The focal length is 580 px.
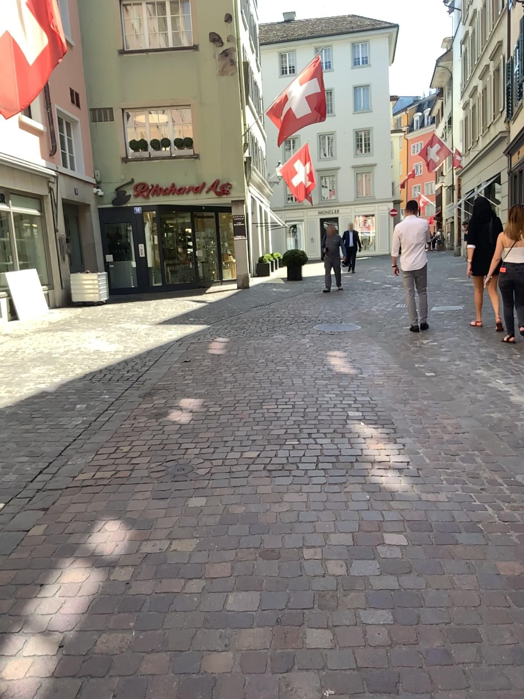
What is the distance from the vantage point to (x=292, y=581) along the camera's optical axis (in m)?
2.30

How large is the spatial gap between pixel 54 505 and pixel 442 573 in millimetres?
2020

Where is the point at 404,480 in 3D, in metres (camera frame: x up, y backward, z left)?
(-0.73, -3.20, -0.77)

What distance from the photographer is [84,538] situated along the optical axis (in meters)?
2.76

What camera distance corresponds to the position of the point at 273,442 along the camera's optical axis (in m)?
3.88

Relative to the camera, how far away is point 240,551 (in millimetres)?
2539

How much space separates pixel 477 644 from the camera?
6.29 feet

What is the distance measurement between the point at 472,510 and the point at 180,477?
1.60m

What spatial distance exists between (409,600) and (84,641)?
45.8 inches

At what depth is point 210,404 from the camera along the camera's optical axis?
4867mm

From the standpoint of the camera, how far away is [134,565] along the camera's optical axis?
249cm

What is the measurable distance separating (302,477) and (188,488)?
0.64 meters

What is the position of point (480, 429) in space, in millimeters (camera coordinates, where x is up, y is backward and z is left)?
(-558, -4020, -1494)

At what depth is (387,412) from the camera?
4434 millimetres

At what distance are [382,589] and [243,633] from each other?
1.86 feet

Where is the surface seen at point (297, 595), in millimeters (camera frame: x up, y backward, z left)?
(-935, -2207, -130)

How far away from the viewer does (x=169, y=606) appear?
2.18m
